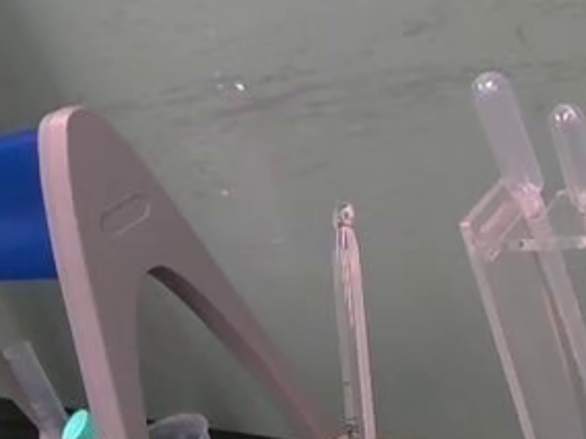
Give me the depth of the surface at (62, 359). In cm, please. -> 126.8
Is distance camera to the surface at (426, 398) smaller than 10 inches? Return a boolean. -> false
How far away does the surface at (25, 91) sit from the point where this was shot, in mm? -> 1029
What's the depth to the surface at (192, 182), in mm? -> 922
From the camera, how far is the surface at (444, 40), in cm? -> 65.1
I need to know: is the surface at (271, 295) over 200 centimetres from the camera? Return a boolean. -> false
